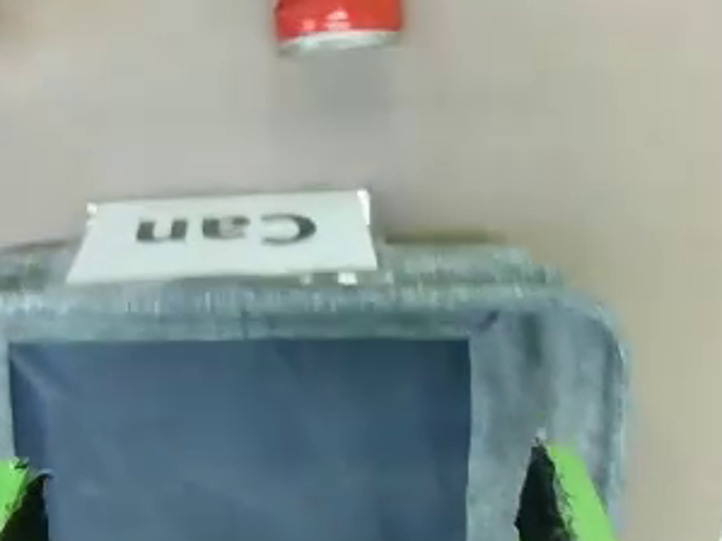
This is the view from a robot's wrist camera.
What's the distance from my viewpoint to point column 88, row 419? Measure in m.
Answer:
Looks like 0.365 m.
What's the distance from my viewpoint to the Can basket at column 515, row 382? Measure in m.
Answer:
Looks like 0.372 m.
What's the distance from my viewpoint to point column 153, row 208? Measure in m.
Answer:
Looks like 0.356 m.
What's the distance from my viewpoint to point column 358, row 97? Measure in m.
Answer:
Looks like 0.370 m.
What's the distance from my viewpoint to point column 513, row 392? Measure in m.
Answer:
Looks like 0.374 m.
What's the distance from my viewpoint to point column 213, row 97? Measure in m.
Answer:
Looks like 0.364 m.
